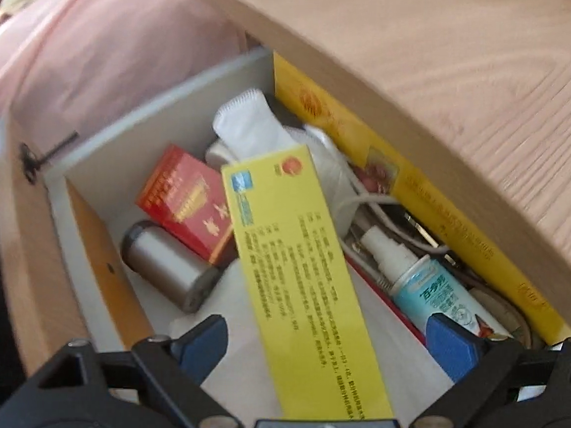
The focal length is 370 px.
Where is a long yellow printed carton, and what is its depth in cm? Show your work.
Position in the image: (304, 282)
Endpoints: (253, 307), (350, 278)
Apparent span = sqrt((350 - 253)^2 + (307 - 278)^2) = 101 px
True span: about 5.1 cm
Depth = focal length * true span / apparent span = 370 * 5.1 / 101 = 18.7 cm
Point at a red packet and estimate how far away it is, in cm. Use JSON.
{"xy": [185, 203], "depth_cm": 24.6}
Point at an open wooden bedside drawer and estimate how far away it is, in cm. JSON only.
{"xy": [24, 243], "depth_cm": 13.3}
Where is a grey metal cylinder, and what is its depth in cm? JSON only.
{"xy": [163, 265], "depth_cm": 21.6}
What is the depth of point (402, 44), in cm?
15.4
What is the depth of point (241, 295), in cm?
21.8
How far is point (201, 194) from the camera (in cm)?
24.5
